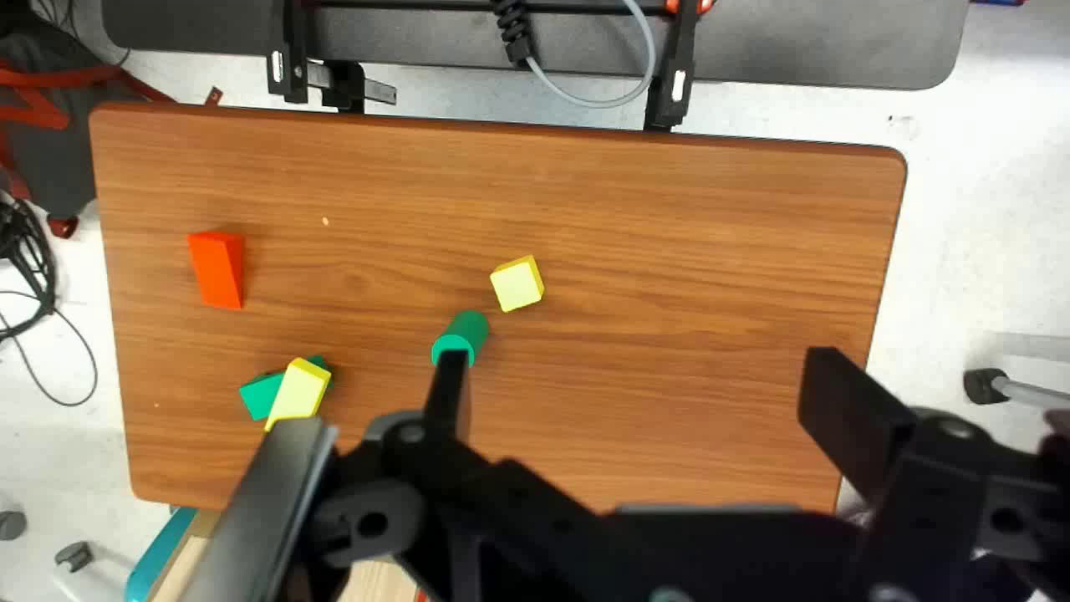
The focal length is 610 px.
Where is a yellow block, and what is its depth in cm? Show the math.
Location: (302, 390)
Opposite edges: (277, 392), (319, 407)
Span in pixels = √((319 − 277)² + (407 − 392)²) = 45 px
True span ≈ 3.4 cm
Distance = focal length × true span / span in pixels = 610 × 3.4 / 45 = 46.1 cm
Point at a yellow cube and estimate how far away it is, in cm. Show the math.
Location: (517, 283)
Opposite edges: (494, 291), (541, 276)
Span in pixels = √((541 − 494)² + (291 − 276)²) = 49 px
True span ≈ 3.5 cm
Distance = focal length × true span / span in pixels = 610 × 3.5 / 49 = 43.6 cm
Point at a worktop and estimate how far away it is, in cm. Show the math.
Location: (685, 243)
Opposite edges: (111, 302), (870, 343)
Span in pixels = √((870 − 111)² + (343 − 302)²) = 760 px
True span ≈ 59.4 cm
Distance = focal length × true span / span in pixels = 610 × 59.4 / 760 = 47.7 cm
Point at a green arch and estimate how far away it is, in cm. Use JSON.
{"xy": [262, 394], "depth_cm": 48.0}
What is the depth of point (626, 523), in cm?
8.4
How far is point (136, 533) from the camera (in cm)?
152.7
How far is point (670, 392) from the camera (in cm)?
46.6
